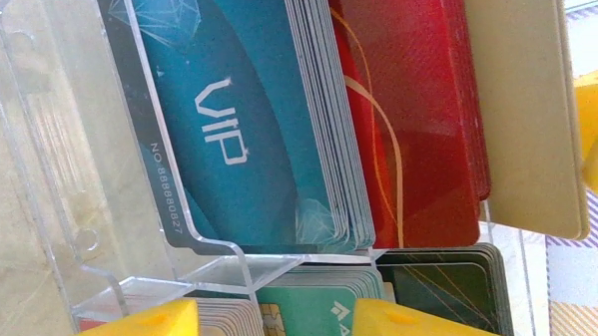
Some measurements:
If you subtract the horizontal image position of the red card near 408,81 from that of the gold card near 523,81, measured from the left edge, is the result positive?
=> Yes.
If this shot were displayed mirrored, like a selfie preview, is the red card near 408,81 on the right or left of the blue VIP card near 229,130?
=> Left.
